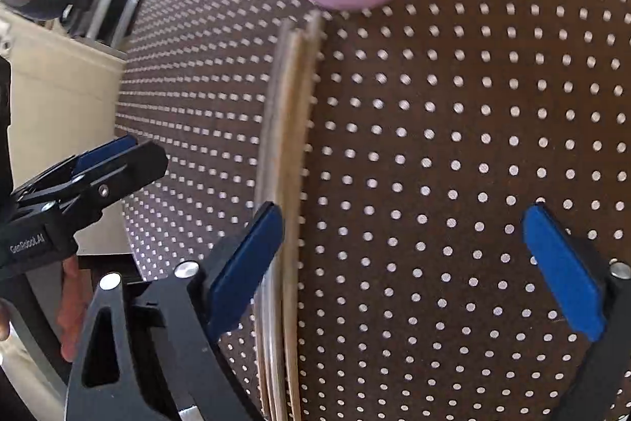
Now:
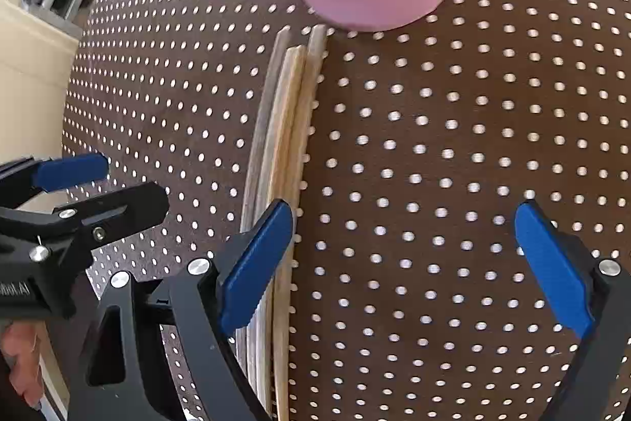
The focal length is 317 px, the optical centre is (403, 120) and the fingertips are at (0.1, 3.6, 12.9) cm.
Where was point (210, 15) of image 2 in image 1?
[230, 17]
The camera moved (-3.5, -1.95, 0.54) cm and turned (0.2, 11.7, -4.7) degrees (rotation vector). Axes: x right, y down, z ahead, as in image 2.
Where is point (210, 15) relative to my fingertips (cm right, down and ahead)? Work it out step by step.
Match in image 1: (230, 17)
Lens distortion: significant, but it mostly cancels in the depth
With the camera's turn undone = (230, 17) rotated by (-0.2, -11.7, 4.7) degrees = (145, -16)
Parallax in x = 145 - 210 = -65 px
Pixels from centre = 145 - 403 = -258 px
Depth = (focal length · move right - pixels from centre · move ahead) / parallax = (317 · (-3.5) - (-258) · 0.54) / (-65) = (-1109.5 - (-139.32)) / (-65) = -970.18 / (-65) = 14.9 cm
Right of the camera ≈ -11.1 cm
Down from the camera ≈ -6.0 cm
From the fingertips = (right, down, depth) - fingertips = (-11.1, -6.0, 14.9) - (0.1, 3.6, 12.9) = (-11.2, -9.6, 2.0) cm
Between the fingers? no
